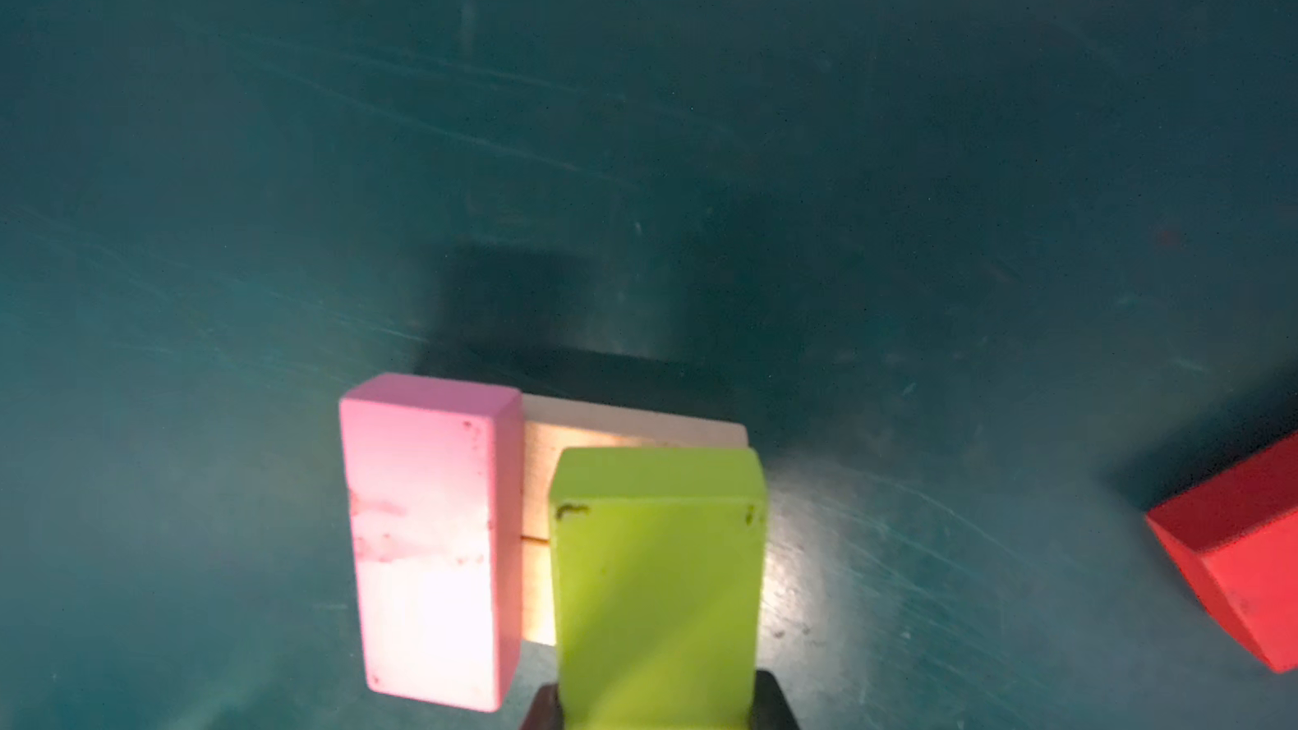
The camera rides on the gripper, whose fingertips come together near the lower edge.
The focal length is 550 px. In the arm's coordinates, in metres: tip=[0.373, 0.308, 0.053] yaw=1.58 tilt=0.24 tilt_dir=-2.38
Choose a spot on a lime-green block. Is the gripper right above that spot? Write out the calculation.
Lime-green block: pixel (655, 572)
Where the gripper would land: (626, 710)
Offset right in the image ≈ 0.006 m
Offset up in the image ≈ 0.032 m
Image right, in the arm's axes = (cos(yaw), sin(yaw)) = (cos(1.58), sin(1.58)) = (-0.009, 1.000)
Image up, in the arm's axes = (-sin(yaw), cos(yaw)) = (-1.000, -0.009)
Move = offset right * image right + offset up * image up = 0.006 * (-0.009, 1.000) + 0.032 * (-1.000, -0.009) = (-0.032, 0.006) m
New position = tip + move = (0.373, 0.308) + (-0.032, 0.006) = (0.341, 0.314) m
Distance to move = sqrt((-0.032)^2 + 0.006^2) = 0.033 m
Lined up (within 0.02 m)? 0.033 >= 0.02, so no
